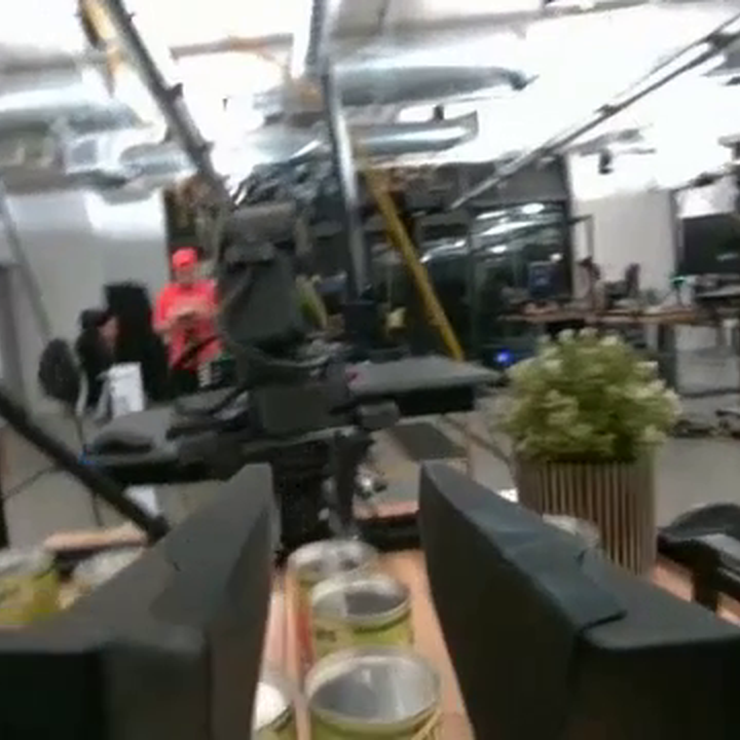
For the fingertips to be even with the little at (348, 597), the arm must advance 0.26 m.
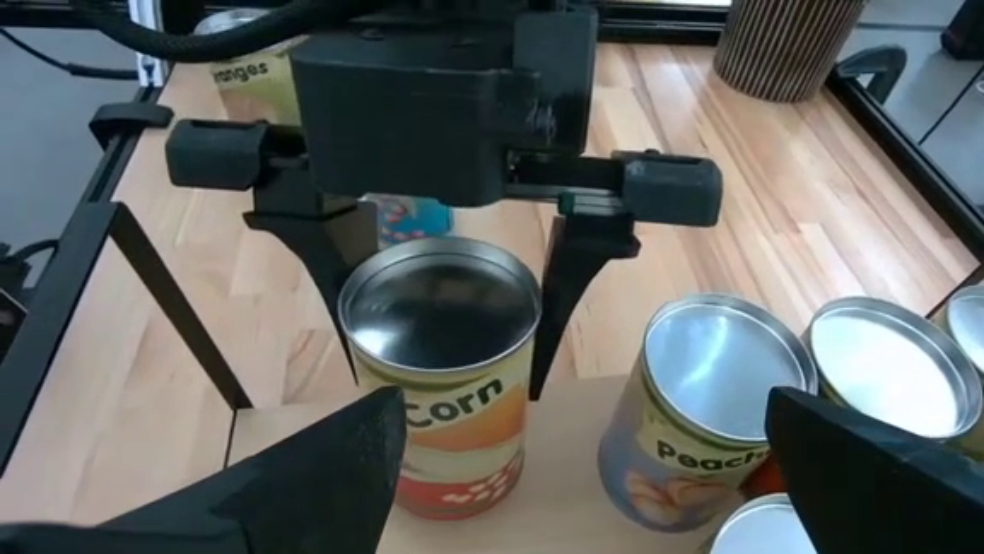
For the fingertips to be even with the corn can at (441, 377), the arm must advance 0.06 m.
